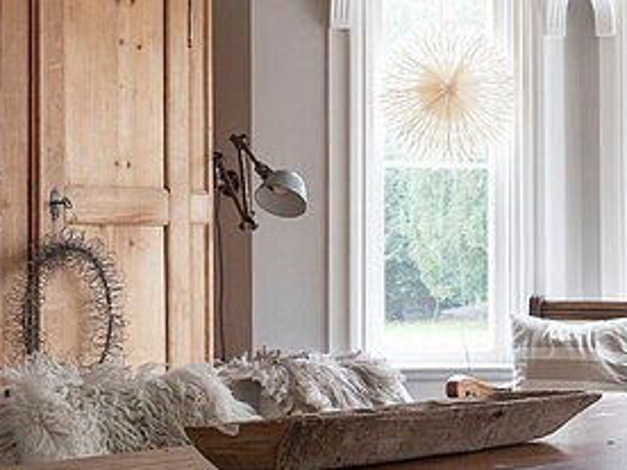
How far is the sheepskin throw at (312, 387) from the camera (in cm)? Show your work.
Endpoints: (228, 386), (400, 373)
Actual size ≈ 36.1 cm
Apparent size = sqrt((400 - 228)^2 + (386 - 373)^2) = 172 px
Focal length ≈ 1690 px
Distance from the camera = focal length * actual size / apparent size = 1690 * 36.1 / 172 = 354.7 cm
